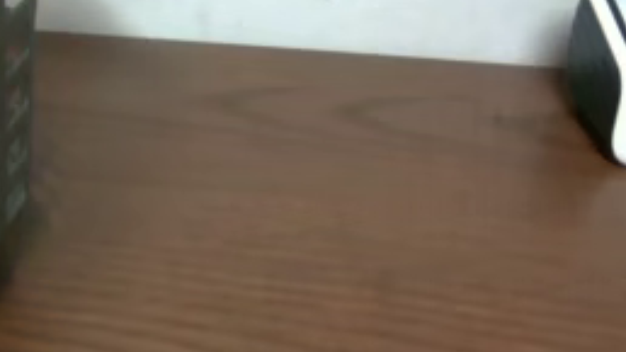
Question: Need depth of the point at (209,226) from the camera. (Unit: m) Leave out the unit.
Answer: 0.414

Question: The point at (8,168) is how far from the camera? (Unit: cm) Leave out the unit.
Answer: 31.2

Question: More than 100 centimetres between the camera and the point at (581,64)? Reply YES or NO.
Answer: NO

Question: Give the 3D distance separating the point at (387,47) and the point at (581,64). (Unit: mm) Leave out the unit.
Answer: 143

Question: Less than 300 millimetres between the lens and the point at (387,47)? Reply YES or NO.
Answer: NO

